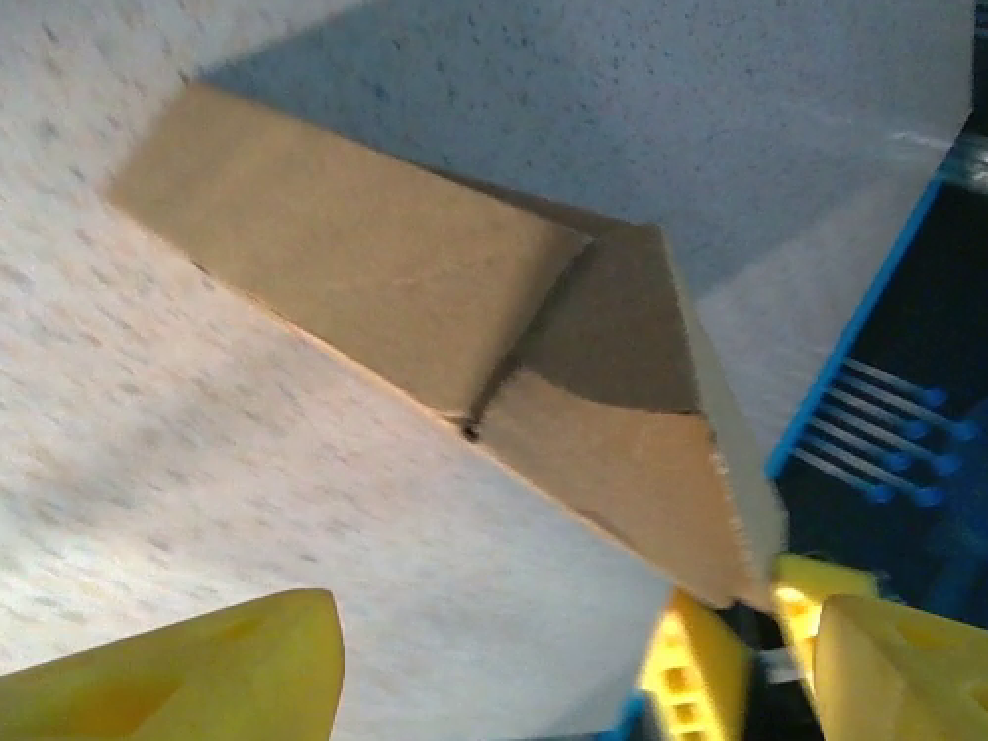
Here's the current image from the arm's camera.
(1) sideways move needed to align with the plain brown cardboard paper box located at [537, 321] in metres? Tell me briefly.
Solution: 0.007 m left or so.
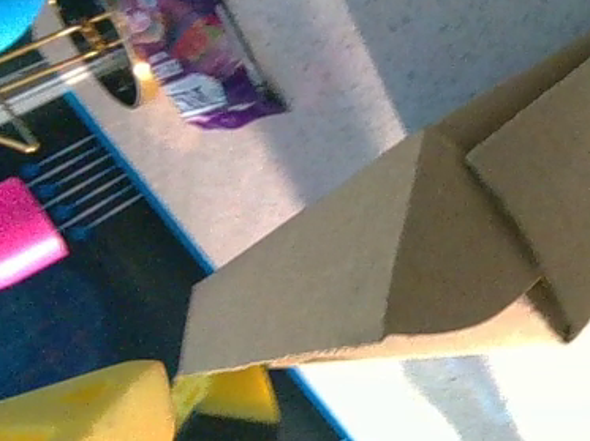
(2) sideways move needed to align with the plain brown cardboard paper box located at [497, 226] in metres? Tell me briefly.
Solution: 0.020 m right or so.
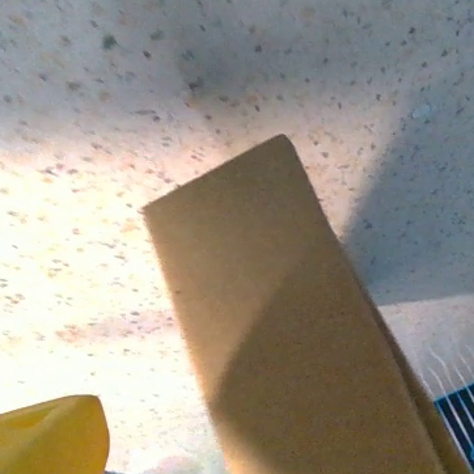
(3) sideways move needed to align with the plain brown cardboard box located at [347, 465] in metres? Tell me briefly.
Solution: 0.006 m right or so.
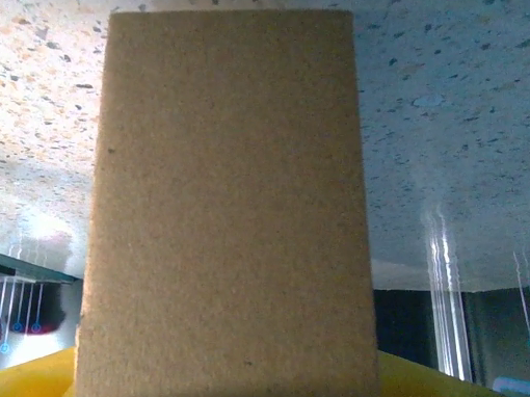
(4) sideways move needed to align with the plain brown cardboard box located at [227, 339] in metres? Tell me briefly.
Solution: 0.001 m right or so.
